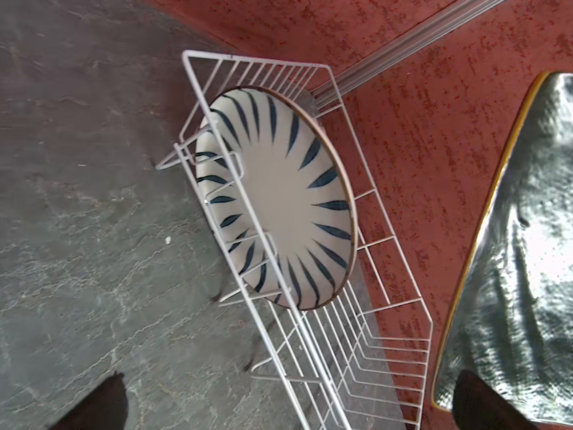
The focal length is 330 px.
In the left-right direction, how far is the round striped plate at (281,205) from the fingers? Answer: Left by 0.5 centimetres
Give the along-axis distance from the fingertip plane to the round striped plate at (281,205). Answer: 21.2 centimetres
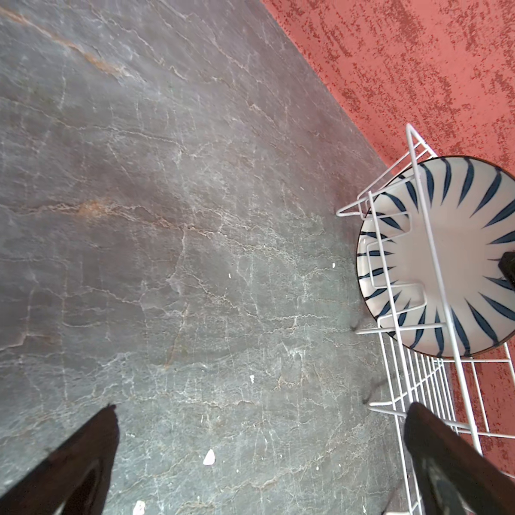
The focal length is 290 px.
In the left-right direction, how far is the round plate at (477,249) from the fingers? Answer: Right by 21.8 centimetres
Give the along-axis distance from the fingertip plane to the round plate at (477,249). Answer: 19.5 centimetres
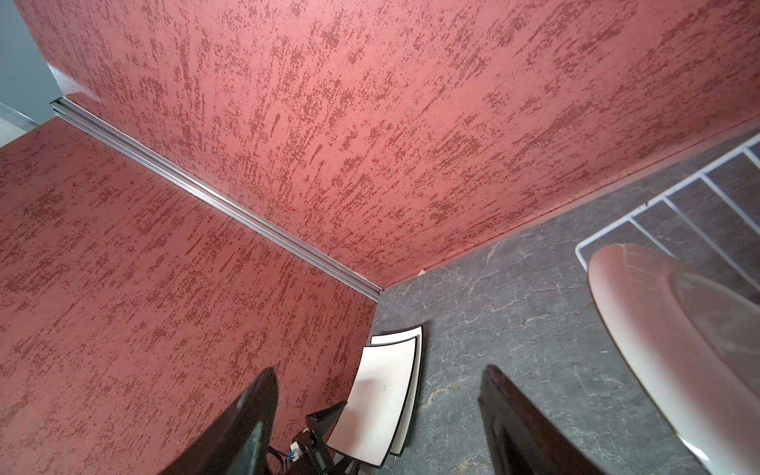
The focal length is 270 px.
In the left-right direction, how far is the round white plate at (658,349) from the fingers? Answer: Right by 13.6 centimetres
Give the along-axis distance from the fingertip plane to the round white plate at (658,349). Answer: 2.7 centimetres
